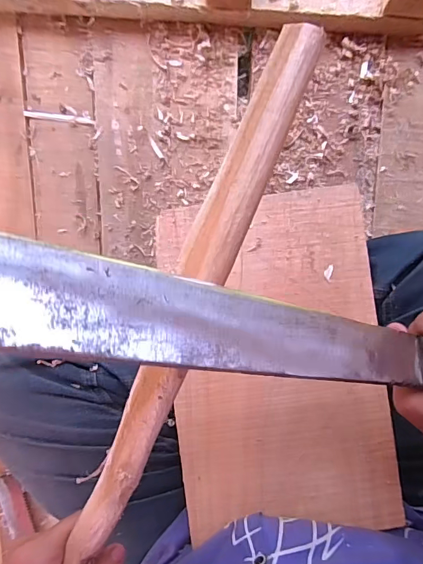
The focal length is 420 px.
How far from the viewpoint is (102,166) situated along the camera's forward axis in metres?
0.588

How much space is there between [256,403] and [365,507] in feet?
0.478

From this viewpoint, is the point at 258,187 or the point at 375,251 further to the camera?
the point at 375,251

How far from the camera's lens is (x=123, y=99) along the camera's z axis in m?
0.587

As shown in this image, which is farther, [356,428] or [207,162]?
[207,162]

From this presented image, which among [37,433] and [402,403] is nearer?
[402,403]

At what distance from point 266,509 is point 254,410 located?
0.313 feet

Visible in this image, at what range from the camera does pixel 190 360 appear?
18.4 centimetres

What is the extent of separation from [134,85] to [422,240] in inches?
15.68

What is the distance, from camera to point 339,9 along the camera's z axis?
540 millimetres

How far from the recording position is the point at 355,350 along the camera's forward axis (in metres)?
0.232

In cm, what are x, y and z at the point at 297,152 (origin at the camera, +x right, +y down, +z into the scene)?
(11.4, -16.1, 57.9)

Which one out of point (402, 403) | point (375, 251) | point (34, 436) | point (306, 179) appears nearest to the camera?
point (402, 403)

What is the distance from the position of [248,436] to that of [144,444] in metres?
0.175

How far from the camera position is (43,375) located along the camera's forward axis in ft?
1.205

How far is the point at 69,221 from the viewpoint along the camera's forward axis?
0.596 m

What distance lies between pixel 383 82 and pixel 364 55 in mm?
39

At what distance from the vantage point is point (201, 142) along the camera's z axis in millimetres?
582

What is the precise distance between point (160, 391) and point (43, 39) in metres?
0.533

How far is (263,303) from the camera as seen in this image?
215mm

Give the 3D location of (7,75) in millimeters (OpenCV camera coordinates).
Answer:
(-246, -243, 589)

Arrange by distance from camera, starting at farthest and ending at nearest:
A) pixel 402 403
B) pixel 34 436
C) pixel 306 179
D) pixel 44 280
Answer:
pixel 306 179
pixel 34 436
pixel 402 403
pixel 44 280

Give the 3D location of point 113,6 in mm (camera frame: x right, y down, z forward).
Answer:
(-108, -305, 556)
